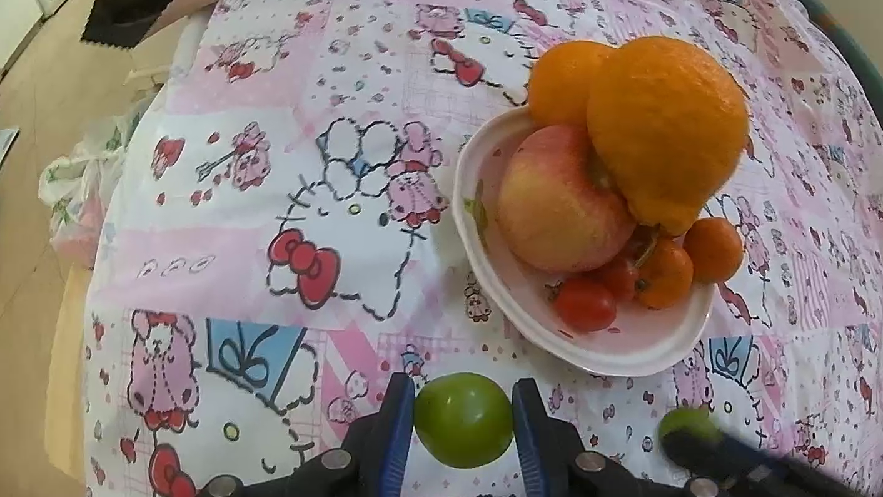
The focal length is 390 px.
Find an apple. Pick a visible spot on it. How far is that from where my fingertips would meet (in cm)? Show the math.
Where the fingertips would meet: pixel (461, 390), depth ≈ 13.1 cm
Apple: pixel (558, 201), depth ≈ 17.6 cm
Ahead = object depth − fingertip depth = 17.6 − 13.1 = 4.5 cm
Right of the fingertips ≈ 4.6 cm
Down from the fingertips ≈ -7.7 cm
Total distance = √(ahead² + right² + down²) = √(4.5² + 4.6² + (-7.7)²) = 10.0 cm
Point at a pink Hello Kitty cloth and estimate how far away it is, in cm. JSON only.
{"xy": [333, 201], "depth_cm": 21.3}
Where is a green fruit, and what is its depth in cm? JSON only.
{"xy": [462, 428], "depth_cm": 10.9}
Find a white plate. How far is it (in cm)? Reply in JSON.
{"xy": [616, 355], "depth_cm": 20.4}
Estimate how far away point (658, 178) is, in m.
0.153
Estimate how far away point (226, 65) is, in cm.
22.2
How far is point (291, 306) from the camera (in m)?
0.177
